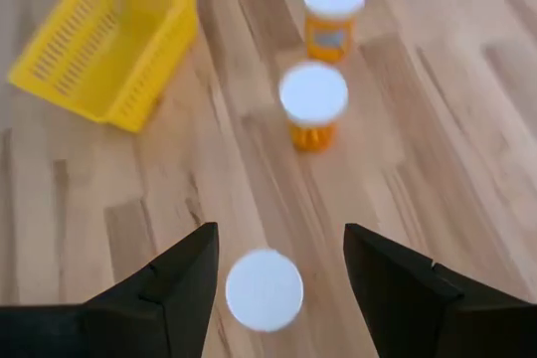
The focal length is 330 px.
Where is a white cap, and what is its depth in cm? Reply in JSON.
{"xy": [264, 284], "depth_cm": 18.3}
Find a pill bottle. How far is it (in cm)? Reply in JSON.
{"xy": [330, 16], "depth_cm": 23.2}
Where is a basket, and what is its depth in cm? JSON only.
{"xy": [95, 65], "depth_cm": 33.1}
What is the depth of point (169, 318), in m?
0.062
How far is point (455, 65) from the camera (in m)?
0.272
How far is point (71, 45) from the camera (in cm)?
30.4
